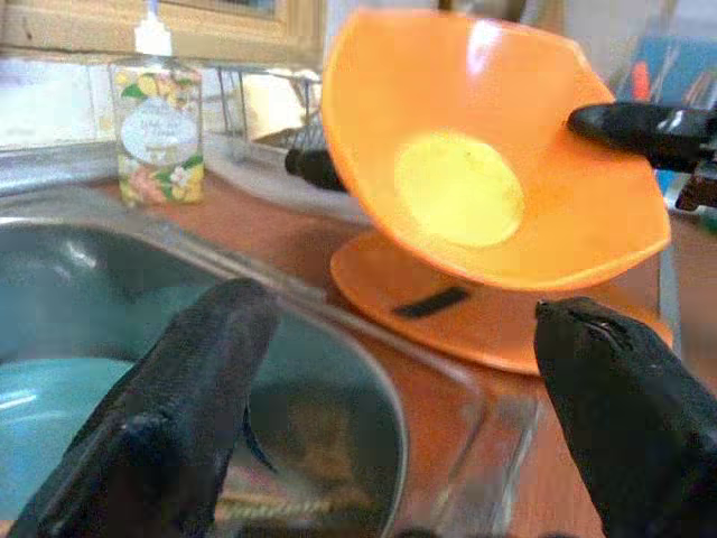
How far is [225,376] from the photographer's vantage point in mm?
71

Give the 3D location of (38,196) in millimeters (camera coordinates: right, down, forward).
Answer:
(-280, -68, 387)

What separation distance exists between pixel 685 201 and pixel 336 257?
0.22 m

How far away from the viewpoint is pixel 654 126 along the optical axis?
0.838 ft

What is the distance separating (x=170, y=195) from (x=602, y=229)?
0.36 m

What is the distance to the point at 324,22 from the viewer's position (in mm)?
704

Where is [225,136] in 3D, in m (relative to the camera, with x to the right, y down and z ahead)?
(-0.172, -0.175, 0.567)

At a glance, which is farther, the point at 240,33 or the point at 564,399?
the point at 240,33

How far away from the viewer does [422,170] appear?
0.934 ft

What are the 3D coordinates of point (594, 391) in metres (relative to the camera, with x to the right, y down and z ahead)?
(0.040, 0.020, 0.077)

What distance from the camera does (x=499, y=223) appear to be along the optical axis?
0.945 ft

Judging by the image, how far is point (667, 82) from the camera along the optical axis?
60.2 cm

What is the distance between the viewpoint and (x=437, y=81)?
287 mm

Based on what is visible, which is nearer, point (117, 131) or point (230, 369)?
point (230, 369)

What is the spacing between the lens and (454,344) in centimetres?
26.3

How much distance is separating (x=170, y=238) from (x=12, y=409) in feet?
0.57

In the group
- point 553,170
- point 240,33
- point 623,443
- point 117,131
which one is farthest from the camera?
point 240,33

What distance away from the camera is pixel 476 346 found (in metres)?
0.27

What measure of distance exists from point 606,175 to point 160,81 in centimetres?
35.5

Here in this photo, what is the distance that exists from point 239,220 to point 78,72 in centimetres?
22.4

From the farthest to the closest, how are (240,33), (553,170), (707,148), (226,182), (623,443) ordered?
1. (240,33)
2. (226,182)
3. (553,170)
4. (707,148)
5. (623,443)

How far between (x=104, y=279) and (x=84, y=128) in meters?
0.20

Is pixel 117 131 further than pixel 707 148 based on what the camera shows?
Yes
